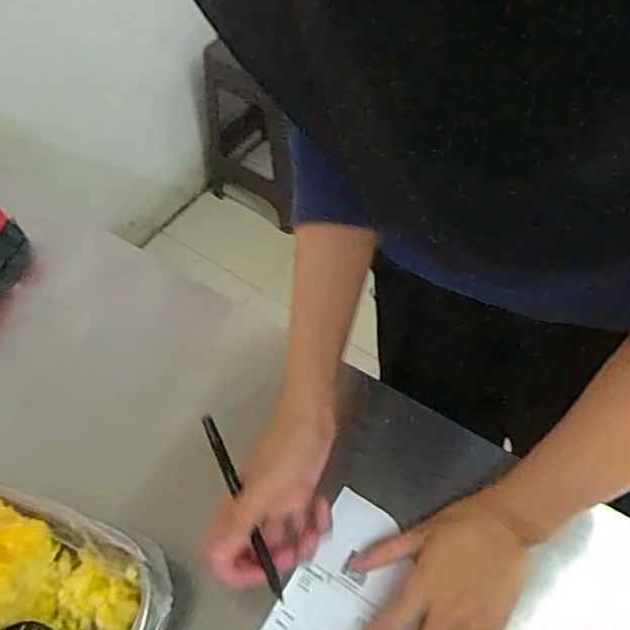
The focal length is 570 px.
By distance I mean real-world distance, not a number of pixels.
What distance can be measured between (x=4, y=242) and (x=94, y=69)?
0.745m

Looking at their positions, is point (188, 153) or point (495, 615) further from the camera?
point (188, 153)

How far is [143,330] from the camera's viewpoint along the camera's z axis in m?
1.588

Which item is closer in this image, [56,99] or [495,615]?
[495,615]

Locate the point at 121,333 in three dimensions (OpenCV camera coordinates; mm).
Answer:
(-520, 46, 1527)

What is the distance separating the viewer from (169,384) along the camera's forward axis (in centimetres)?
164.6

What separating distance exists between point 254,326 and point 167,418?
0.371m

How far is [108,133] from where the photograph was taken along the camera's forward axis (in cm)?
130.2

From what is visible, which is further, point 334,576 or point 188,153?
point 188,153

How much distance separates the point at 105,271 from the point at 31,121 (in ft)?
1.369

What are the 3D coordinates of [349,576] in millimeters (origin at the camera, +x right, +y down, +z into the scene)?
(26, 201, 467)

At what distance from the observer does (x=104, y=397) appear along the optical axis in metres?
1.492

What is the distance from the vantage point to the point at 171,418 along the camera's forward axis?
5.353ft

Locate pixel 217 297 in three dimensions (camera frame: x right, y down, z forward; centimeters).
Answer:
(-30.9, -6.0, 179.7)

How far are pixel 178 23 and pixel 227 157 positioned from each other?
550mm

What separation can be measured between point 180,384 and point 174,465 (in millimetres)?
221

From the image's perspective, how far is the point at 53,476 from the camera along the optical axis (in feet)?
4.569

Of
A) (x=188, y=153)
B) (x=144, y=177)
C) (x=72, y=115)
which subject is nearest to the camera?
(x=72, y=115)

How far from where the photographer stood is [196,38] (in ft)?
4.566

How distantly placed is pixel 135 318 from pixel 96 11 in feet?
2.525

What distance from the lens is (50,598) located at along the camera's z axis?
453mm

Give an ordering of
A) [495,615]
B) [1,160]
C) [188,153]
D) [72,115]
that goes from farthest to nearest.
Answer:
1. [188,153]
2. [72,115]
3. [1,160]
4. [495,615]

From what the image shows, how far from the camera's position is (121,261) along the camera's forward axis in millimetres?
1499
